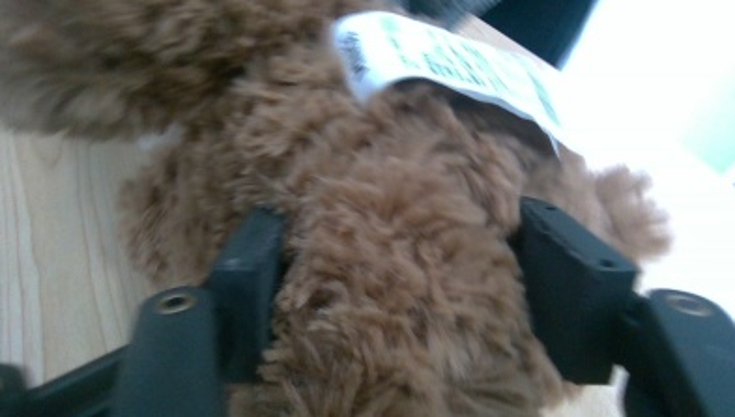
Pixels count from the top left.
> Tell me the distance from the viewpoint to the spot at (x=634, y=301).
70 mm
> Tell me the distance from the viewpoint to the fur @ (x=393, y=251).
78 mm
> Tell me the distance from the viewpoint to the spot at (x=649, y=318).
64 mm
